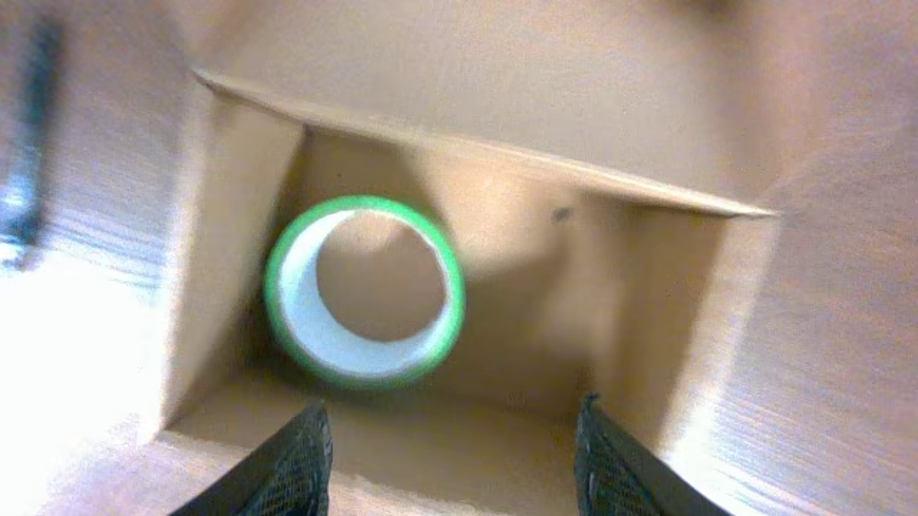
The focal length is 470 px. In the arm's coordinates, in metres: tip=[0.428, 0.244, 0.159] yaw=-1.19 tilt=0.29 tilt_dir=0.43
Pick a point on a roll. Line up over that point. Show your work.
Roll: pixel (365, 291)
Where the gripper would land: (460, 296)
Gap right in the picture ≈ -0.054 m
Gap up in the picture ≈ -0.008 m
Picture right, in the arm's axes = (cos(yaw), sin(yaw)) = (cos(-1.19), sin(-1.19)) = (0.372, -0.928)
Picture up, in the arm's axes = (-sin(yaw), cos(yaw)) = (0.928, 0.372)
Move = gap right · picture right + gap up · picture up = -0.054 · (0.372, -0.928) + (-0.008) · (0.928, 0.372) = (-0.028, 0.047) m
Target = tip + move = (0.428, 0.244) + (-0.028, 0.047) = (0.400, 0.291) m
Distance to move = √((-0.028)² + 0.047²) = 0.055 m
Lined up already (within 0.02 m)? 0.055 ≥ 0.02, so no
